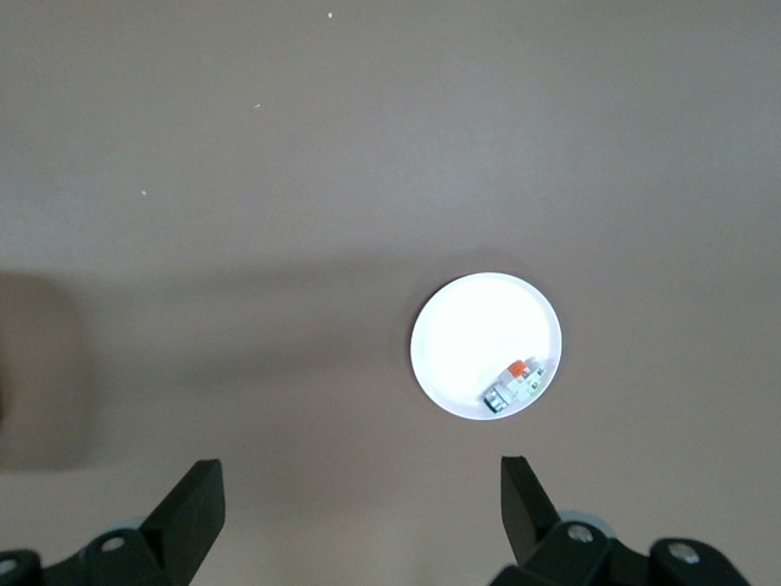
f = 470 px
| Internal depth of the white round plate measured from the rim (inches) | 0.5 inches |
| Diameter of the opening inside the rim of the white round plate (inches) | 6.8 inches |
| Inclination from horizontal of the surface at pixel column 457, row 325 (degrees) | 2 deg |
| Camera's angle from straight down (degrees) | 9 deg |
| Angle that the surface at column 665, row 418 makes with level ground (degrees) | 0 deg |
